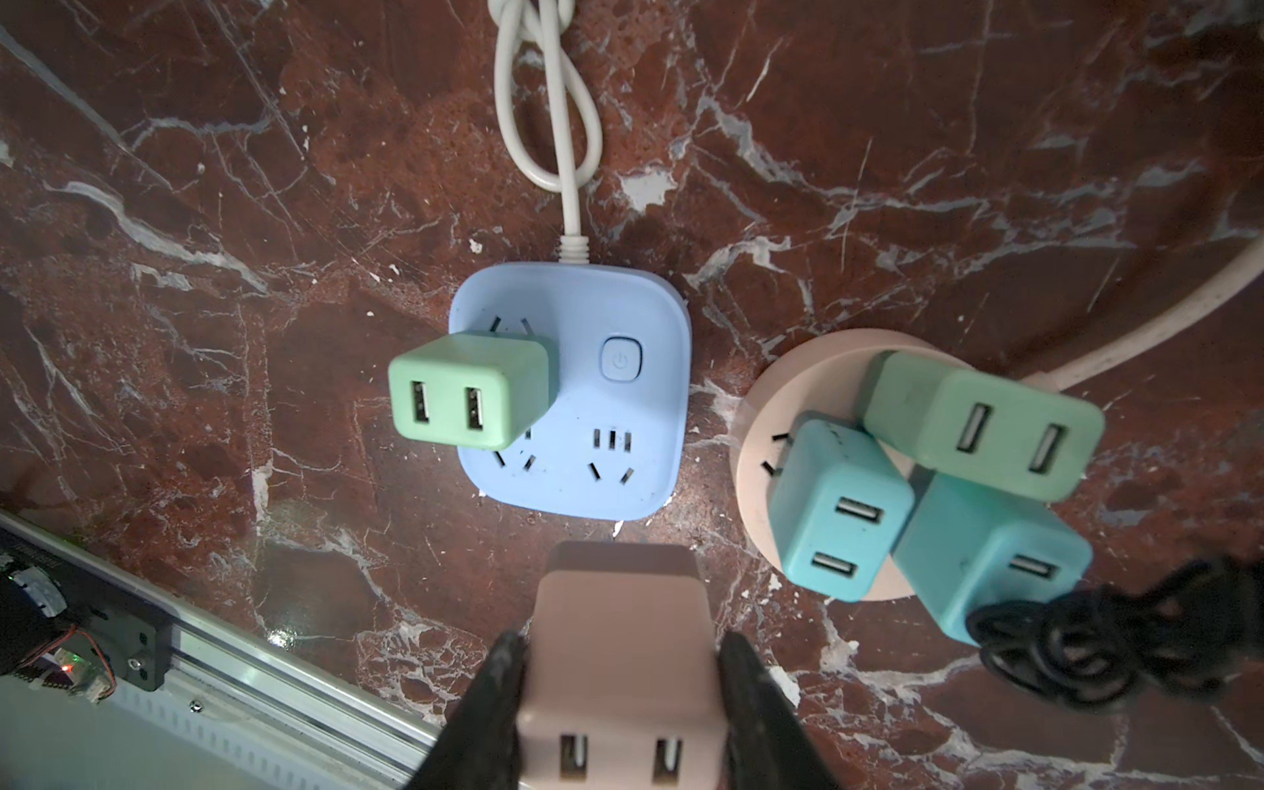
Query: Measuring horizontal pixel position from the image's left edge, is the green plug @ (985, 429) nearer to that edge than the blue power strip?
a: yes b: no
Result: b
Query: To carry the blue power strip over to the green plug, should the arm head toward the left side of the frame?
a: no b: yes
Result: a
